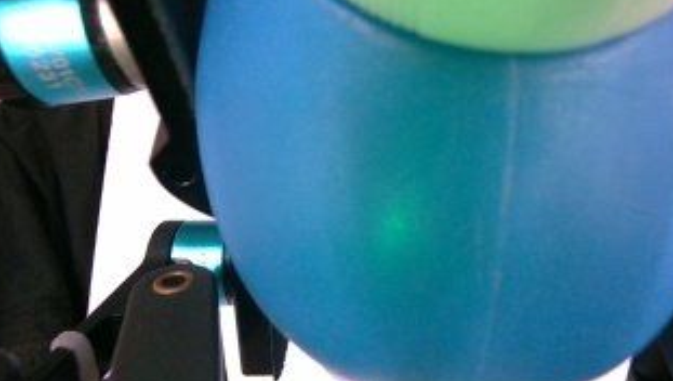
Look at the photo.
Would pixel (x=539, y=122) be more than 2 cm from the camera in this shot?
Answer: yep
At what distance from the camera does pixel (x=143, y=228) appear (centimeters)? Just the number.
Answer: 30.8
Pixel (x=388, y=260) closer than 10 cm to the lens?
Answer: yep
Which is closer: pixel (x=529, y=169), pixel (x=29, y=208)?
Answer: pixel (x=529, y=169)
Estimate the distance that separates pixel (x=29, y=208) and pixel (x=24, y=237). Answer in centimeters. Just the number.
Answer: 2.0
For this image, determine the depth of pixel (x=24, y=237). Answer in centimeters. Just the number.
Answer: 33.4
Estimate, in the real 3D scene, the distance from pixel (x=44, y=239) to pixel (x=529, y=169). Answer in centimeters. Just the number.
Answer: 37.2
I want to know how far pixel (x=143, y=228) is from pixel (x=539, y=122). Answer in centimeters. Just the number.
Answer: 30.4
